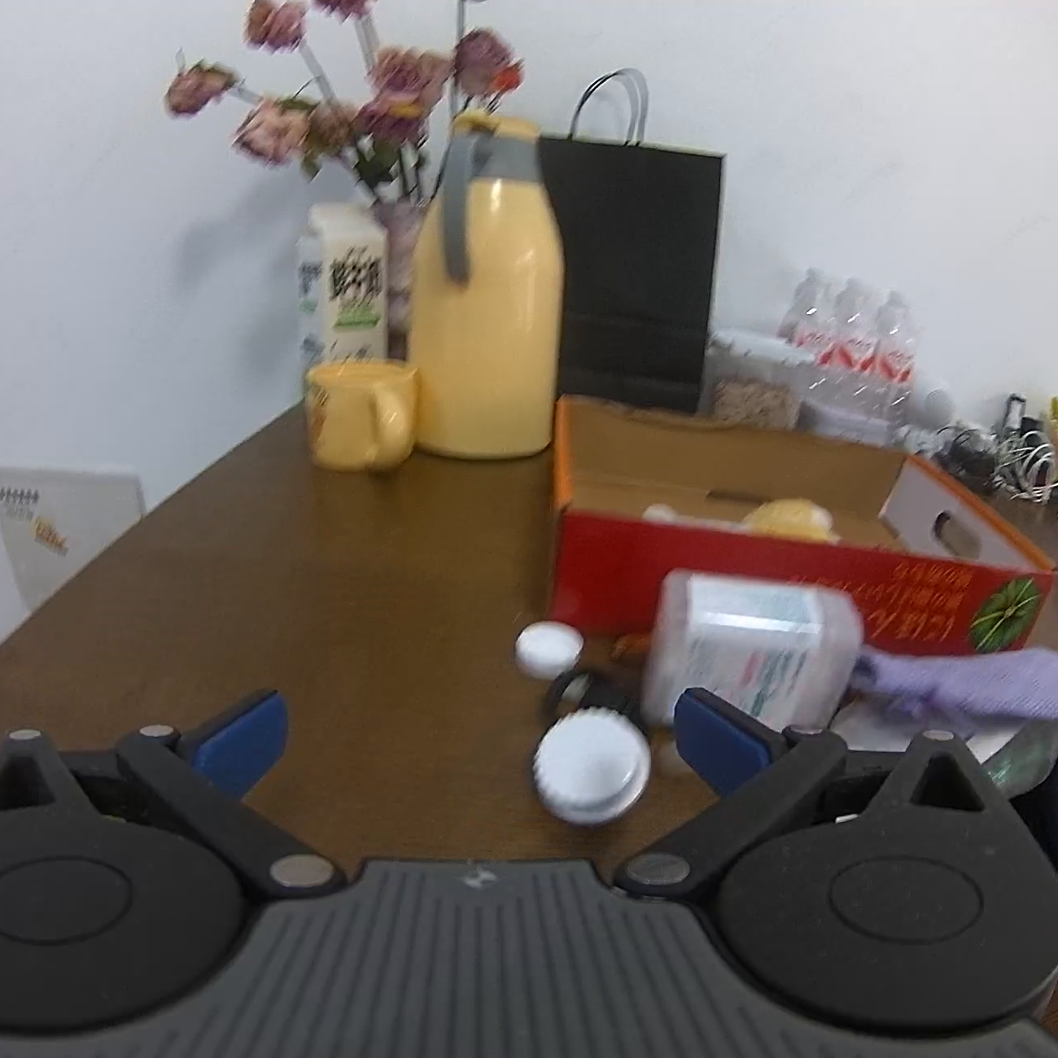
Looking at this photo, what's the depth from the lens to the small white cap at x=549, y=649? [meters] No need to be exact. approximately 0.29 m
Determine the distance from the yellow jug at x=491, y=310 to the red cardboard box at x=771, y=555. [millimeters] approximately 328 mm
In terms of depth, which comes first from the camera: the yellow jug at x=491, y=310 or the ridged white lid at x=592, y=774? the ridged white lid
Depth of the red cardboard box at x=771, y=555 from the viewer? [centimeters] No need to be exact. approximately 27 cm
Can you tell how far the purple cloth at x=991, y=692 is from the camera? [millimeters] approximately 158 mm
